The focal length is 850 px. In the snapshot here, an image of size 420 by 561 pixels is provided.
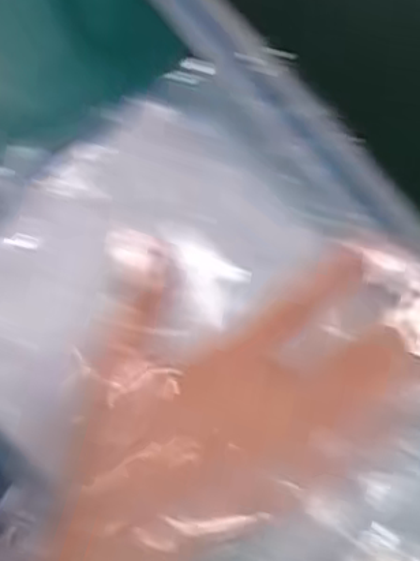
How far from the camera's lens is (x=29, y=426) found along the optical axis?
54.4 cm

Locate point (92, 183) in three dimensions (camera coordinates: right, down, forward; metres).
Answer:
(-0.085, -0.068, 0.621)

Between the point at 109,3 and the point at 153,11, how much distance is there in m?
0.04

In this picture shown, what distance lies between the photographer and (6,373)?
560mm

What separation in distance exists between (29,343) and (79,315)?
39 mm

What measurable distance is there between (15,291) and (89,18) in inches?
9.47

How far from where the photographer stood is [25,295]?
1.907 ft

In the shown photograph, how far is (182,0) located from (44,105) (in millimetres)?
140

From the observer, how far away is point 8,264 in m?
0.59

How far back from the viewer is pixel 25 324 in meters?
0.57

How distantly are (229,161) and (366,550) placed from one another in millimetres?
303

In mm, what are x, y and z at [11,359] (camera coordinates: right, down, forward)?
(-134, 53, 565)

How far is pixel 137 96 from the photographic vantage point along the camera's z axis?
2.142ft

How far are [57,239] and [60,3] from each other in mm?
217

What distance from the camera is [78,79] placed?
2.209 feet

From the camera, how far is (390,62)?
1.33 m

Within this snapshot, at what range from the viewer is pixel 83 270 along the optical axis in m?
0.58

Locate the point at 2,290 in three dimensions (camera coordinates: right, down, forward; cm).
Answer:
(-14.3, 0.7, 58.4)
